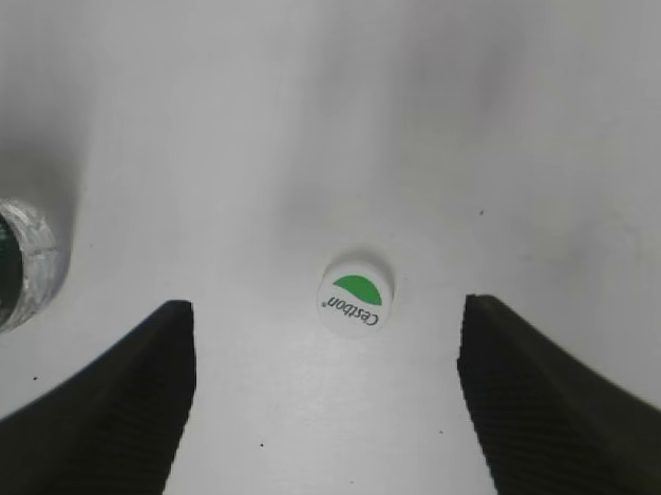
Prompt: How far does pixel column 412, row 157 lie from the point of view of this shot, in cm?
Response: The camera is separated from pixel column 412, row 157 by 20.9cm.

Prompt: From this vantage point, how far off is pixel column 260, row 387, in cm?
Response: In this image, the depth of pixel column 260, row 387 is roughly 22.5cm.

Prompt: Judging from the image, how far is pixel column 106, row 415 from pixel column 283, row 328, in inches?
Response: The segment joining pixel column 106, row 415 and pixel column 283, row 328 has a length of 5.7in.

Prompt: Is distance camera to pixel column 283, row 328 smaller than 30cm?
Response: Yes

